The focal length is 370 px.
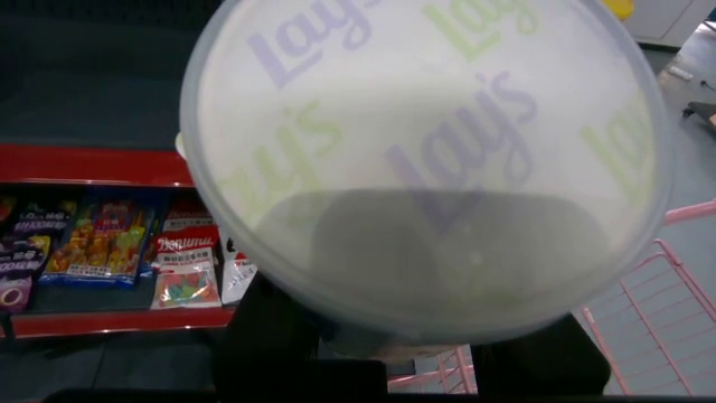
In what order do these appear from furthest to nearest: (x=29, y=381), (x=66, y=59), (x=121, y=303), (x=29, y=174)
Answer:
(x=29, y=381)
(x=121, y=303)
(x=66, y=59)
(x=29, y=174)

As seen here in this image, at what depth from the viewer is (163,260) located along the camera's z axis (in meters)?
0.743

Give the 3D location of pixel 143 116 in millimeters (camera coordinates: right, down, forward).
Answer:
(-260, -108, 449)

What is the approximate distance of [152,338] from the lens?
3.432 ft

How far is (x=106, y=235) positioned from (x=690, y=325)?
6.945ft

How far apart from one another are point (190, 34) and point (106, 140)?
11.05 inches

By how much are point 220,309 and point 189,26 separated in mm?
521

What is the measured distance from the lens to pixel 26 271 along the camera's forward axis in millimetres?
706

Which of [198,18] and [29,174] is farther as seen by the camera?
[198,18]

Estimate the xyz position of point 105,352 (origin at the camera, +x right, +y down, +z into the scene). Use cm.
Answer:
(-68.9, 40.2, 101.7)

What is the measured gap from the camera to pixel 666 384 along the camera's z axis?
1.364 metres

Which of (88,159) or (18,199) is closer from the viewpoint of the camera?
(88,159)

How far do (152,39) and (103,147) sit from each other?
0.257m

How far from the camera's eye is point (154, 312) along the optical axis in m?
0.710

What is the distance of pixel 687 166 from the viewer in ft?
7.460

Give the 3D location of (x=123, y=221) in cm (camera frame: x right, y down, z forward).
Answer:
(-49.5, 3.3, 78.3)

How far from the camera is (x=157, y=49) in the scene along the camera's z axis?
55.5 cm

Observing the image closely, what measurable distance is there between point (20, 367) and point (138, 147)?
95.9 cm

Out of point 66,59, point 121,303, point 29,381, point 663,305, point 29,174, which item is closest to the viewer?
point 29,174

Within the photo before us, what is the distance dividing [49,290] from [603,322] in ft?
5.813

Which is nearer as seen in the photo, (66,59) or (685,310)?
(66,59)

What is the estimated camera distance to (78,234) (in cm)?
74.9

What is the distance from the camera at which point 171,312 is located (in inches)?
28.18
